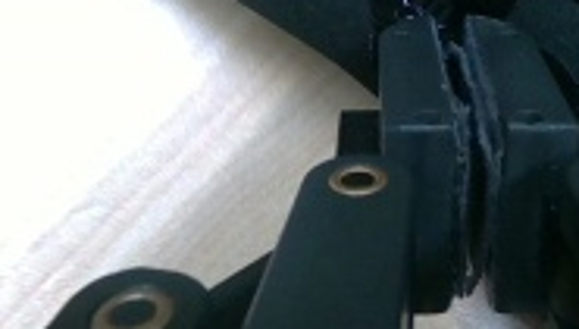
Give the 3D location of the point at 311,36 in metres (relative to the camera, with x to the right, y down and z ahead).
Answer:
(0.004, -0.021, 0.109)

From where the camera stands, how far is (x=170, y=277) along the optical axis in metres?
0.069

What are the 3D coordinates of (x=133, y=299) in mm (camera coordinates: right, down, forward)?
(-14, 12, 67)

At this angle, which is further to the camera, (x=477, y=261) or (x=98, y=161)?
(x=98, y=161)

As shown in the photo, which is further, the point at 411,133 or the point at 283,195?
the point at 283,195

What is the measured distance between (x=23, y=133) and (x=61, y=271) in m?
0.024

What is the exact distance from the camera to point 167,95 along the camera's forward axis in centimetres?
12.4

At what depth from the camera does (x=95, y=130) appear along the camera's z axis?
4.83 inches

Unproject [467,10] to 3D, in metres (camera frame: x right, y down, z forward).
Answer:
(0.033, -0.028, 0.120)

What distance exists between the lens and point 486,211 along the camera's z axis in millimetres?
86

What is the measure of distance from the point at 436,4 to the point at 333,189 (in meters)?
0.058

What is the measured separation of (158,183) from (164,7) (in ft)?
0.105

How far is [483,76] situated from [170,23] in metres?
0.061

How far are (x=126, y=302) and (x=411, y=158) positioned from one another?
0.120 feet

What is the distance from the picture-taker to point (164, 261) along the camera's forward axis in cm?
11.8

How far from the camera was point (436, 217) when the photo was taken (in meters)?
0.085

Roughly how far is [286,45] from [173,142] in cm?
2.6

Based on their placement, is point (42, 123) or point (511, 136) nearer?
point (511, 136)

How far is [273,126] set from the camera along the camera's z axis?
0.401 feet

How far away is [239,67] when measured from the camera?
0.408 ft

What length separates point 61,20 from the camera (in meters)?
0.127
